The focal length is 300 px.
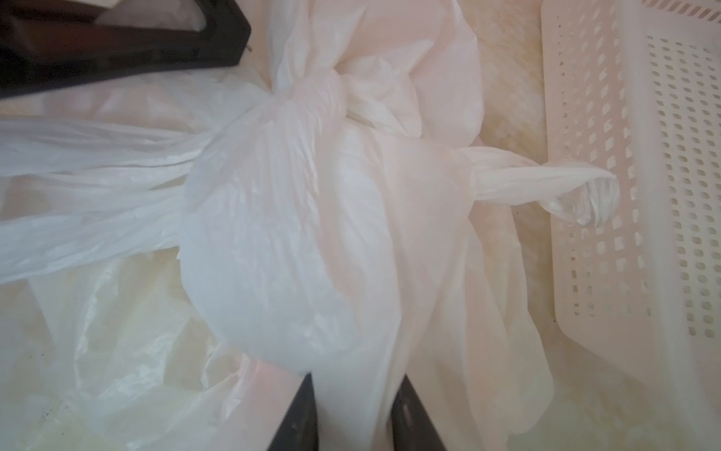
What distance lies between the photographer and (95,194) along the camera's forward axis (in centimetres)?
10.7

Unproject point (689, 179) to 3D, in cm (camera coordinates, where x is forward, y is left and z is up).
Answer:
(26.5, -28.1, 3.7)

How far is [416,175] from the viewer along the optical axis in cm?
9.1

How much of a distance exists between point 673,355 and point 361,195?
13.5cm

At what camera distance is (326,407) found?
0.265ft

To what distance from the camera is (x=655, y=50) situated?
0.289 meters

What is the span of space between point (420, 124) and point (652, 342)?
12.8cm

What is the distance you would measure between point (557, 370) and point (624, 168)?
0.140m

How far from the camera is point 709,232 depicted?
0.846 ft

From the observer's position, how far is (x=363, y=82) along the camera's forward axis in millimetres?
100

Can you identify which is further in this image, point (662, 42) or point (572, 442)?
point (662, 42)

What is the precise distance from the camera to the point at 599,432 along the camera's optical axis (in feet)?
0.713

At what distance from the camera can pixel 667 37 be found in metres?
0.293

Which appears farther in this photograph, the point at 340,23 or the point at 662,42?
the point at 662,42

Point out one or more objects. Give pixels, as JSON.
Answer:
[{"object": "bunched knot", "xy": [352, 97]}]

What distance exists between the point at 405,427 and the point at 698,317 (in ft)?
0.990

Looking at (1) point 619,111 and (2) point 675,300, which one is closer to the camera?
(2) point 675,300

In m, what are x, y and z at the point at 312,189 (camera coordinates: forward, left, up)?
(0.081, 0.013, 0.009)
